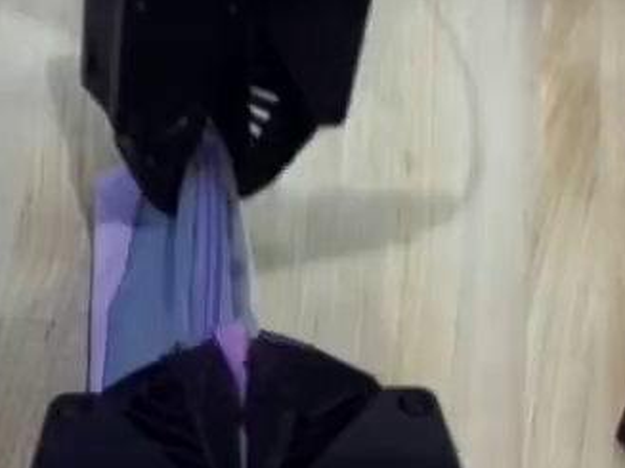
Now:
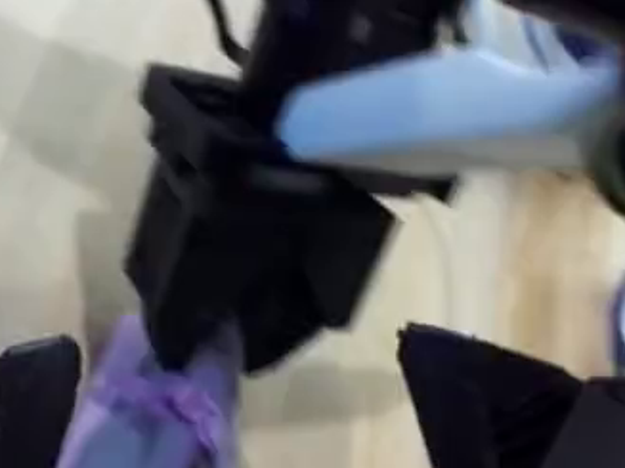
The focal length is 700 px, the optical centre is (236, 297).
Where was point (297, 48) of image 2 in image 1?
out of view
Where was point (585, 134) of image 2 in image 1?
out of view
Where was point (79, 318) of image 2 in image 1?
[71, 164]
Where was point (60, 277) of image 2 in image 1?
[45, 124]
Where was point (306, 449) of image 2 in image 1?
[332, 277]
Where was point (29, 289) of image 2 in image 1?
[14, 140]
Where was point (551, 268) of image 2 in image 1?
[589, 60]
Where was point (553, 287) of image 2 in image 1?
[593, 81]
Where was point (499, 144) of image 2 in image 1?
out of view
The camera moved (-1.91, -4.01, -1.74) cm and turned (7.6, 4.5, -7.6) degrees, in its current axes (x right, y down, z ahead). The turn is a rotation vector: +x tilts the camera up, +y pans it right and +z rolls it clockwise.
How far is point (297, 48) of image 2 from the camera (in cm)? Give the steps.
Same point in image 1: out of view, so can't triangulate
Estimated depth ≈ 22.1 cm
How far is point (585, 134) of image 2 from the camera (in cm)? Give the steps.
Same point in image 1: out of view, so can't triangulate
Estimated depth ≈ 13.8 cm
